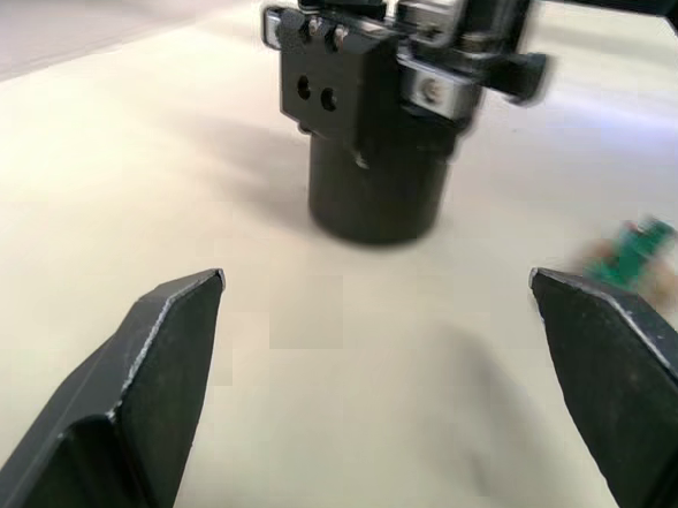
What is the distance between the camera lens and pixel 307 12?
12.4 cm

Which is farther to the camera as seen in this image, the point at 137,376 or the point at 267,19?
the point at 267,19

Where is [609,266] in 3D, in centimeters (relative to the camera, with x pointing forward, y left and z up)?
(13.9, -8.4, -0.4)

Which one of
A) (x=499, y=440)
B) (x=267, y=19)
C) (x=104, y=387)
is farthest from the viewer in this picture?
(x=267, y=19)

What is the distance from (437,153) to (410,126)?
0.061ft

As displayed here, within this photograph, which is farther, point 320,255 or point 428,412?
point 320,255

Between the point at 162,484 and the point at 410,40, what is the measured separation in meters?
0.114

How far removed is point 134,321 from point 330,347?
0.192ft

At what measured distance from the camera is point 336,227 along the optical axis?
0.162m

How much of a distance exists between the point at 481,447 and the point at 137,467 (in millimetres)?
71

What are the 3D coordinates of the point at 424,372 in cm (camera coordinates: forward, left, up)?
(11.4, -2.2, -3.0)

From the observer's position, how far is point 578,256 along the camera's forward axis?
154 mm

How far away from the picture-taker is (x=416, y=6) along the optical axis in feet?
0.416

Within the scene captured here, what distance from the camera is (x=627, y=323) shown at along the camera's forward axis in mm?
69

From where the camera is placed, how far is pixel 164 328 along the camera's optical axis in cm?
7.1

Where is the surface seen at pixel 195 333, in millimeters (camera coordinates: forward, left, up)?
(87, 28, -15)

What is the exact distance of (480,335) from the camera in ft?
0.406

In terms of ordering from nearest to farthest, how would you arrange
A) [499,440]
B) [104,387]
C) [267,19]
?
[104,387], [499,440], [267,19]

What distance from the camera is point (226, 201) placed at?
17.5 centimetres

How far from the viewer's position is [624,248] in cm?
14.4

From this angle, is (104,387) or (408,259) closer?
(104,387)

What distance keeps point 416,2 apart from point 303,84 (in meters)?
0.040
